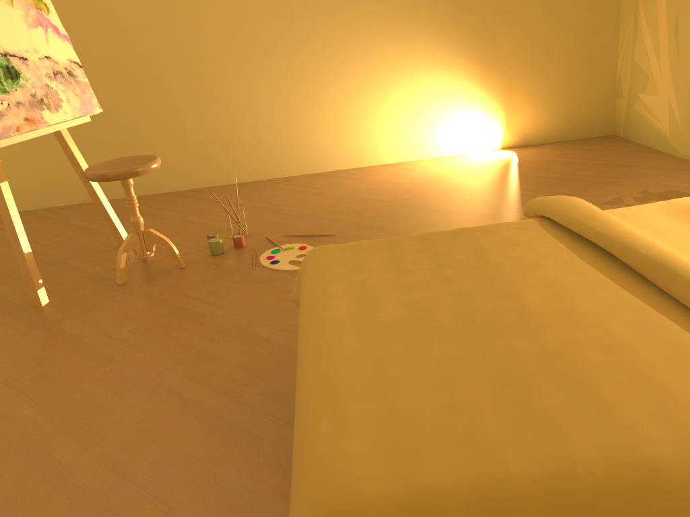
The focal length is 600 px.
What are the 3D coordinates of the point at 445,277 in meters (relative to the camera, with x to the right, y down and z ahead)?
(0.25, 0.05, 1.48)

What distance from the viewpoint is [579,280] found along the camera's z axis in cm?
138

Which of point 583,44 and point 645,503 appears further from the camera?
point 583,44

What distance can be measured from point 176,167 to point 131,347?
2.51 metres

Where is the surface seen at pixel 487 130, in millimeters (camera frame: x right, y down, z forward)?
(1081, -974, 4534)

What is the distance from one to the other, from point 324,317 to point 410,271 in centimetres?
30

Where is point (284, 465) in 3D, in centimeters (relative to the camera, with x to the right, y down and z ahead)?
(-16, 53, 154)

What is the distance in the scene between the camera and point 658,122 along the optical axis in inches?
157

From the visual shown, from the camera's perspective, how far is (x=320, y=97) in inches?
172

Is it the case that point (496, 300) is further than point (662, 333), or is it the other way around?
point (496, 300)

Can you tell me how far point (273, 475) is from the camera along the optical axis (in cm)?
151

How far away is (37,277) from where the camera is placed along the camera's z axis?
2739 mm

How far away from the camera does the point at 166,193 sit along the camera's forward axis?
4527 mm

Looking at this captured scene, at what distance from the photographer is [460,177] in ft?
13.0

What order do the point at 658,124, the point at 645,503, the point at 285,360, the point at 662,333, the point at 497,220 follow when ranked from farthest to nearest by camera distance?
1. the point at 658,124
2. the point at 497,220
3. the point at 285,360
4. the point at 662,333
5. the point at 645,503

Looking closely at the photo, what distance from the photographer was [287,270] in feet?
9.13

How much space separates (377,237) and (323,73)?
5.87 ft

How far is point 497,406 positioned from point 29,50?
2924mm

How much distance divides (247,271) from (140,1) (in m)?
2.39

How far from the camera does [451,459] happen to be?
2.89 ft

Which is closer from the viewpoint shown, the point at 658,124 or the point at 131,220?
the point at 131,220

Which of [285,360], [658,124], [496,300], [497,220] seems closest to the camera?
[496,300]

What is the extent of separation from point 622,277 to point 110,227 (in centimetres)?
279
